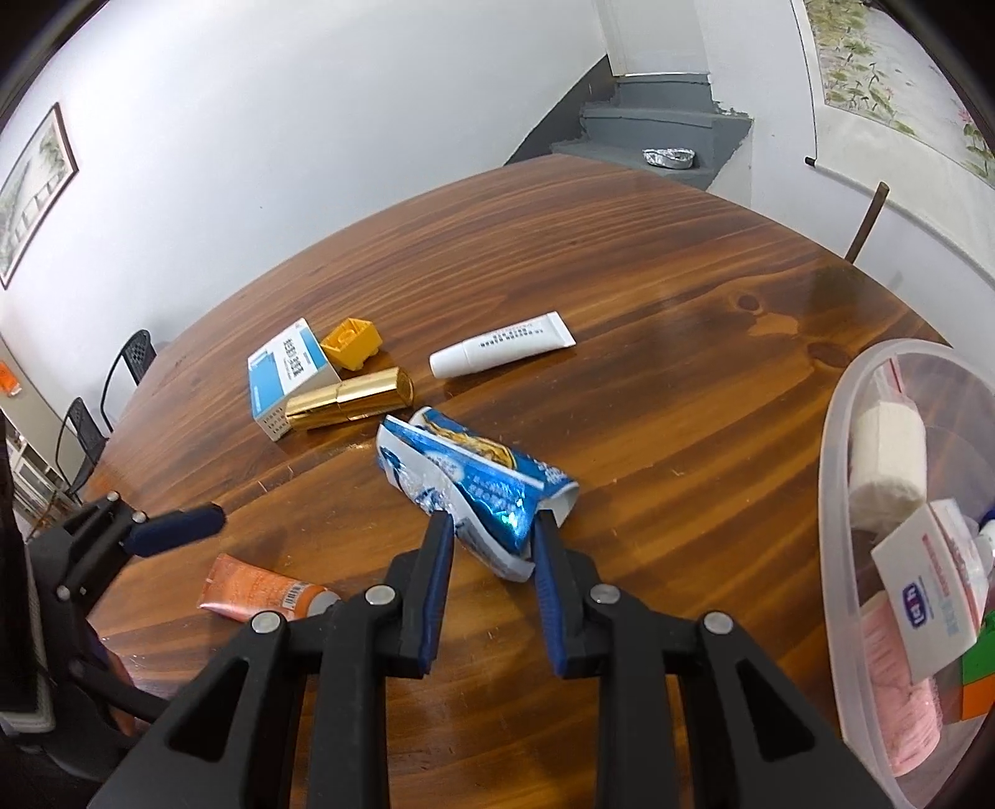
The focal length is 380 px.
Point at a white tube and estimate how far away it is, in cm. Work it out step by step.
Pixel: (536, 335)
Edges: (430, 365), (567, 327)
Size in the image = sqrt((567 - 430)**2 + (365 - 327)**2) = 142 px
Physical size ~ 7.9 cm
Depth = focal length * physical size / size in the image = 380 * 7.9 / 142 = 21.1 cm
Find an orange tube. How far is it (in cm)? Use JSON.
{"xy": [240, 591], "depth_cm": 13.6}
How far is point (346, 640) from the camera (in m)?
0.062
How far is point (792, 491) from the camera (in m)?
0.116
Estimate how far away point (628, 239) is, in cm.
28.1
